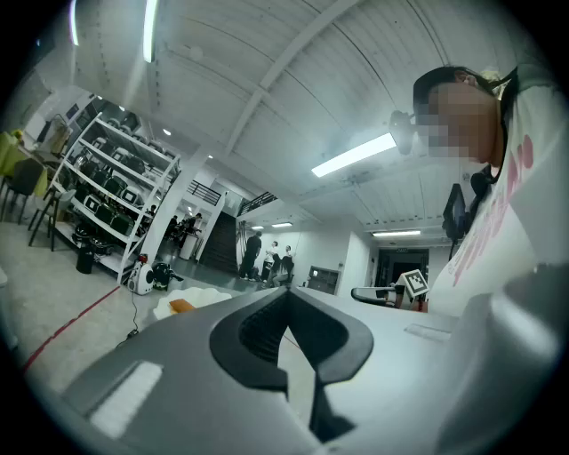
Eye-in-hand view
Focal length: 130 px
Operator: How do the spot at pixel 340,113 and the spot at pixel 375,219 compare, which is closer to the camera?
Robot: spot at pixel 340,113
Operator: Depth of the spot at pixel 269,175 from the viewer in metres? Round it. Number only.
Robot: 2.9
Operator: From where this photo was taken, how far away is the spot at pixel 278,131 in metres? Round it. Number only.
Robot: 1.8
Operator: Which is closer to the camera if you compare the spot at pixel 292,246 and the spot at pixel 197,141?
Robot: spot at pixel 197,141
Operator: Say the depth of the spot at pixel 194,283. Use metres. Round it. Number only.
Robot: 2.0
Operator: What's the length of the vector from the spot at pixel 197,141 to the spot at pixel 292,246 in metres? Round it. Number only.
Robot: 4.0
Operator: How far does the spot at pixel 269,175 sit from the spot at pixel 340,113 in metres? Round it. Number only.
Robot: 1.9
